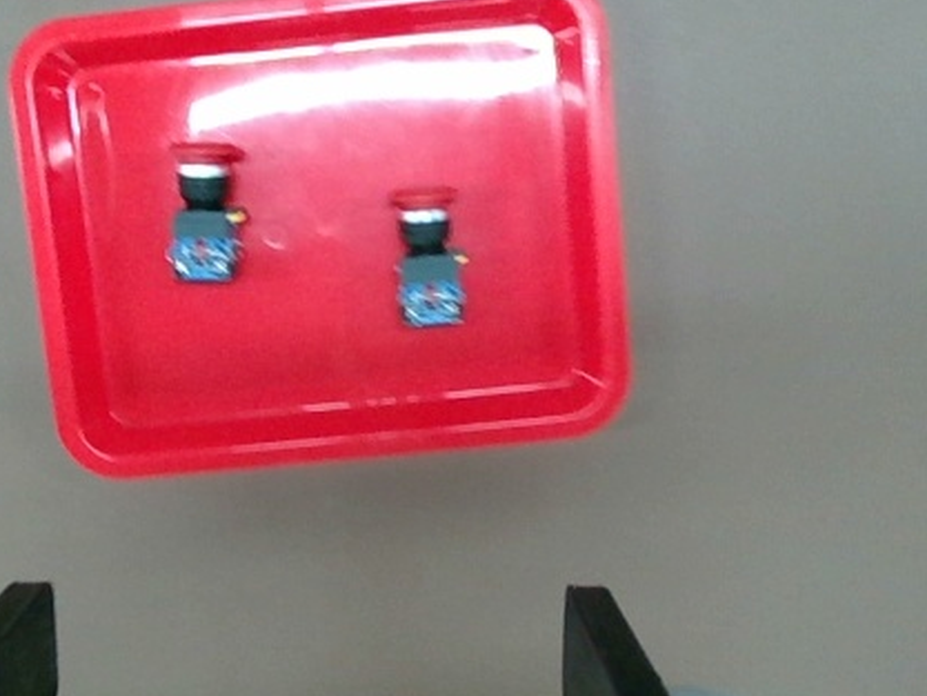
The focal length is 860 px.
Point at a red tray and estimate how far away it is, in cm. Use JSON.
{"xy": [456, 81], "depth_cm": 50.0}
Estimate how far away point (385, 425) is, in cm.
50.3
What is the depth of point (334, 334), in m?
0.517
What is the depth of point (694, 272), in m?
0.510
